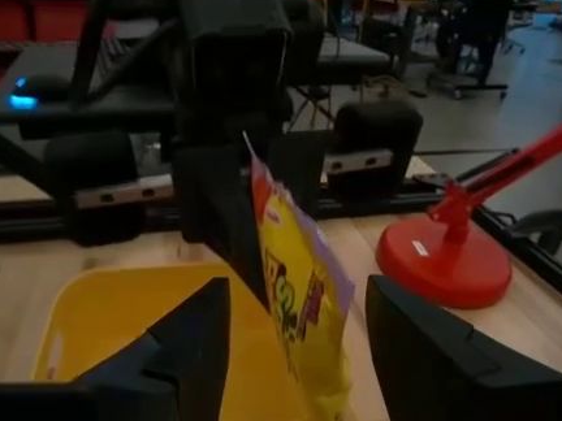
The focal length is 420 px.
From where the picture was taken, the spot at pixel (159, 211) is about 53.2 cm away.
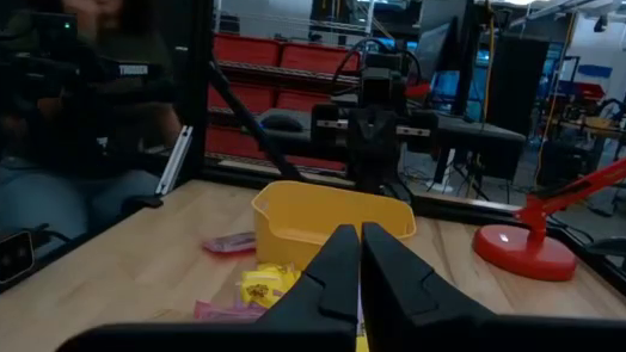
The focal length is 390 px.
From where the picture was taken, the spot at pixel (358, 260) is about 8.3 cm away.
